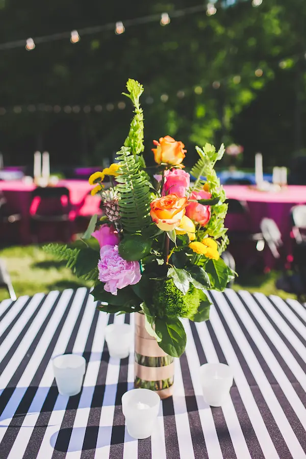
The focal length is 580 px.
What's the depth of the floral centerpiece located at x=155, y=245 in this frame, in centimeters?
Around 129.9 centimeters.
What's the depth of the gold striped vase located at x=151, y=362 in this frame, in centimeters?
Around 134.4 centimeters.
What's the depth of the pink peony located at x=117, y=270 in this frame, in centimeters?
Around 118.9 centimeters.
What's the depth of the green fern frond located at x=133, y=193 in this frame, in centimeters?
Around 120.2 centimeters.
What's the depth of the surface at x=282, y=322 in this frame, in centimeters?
Around 178.0 centimeters.
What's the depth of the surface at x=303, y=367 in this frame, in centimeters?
Around 151.0 centimeters.
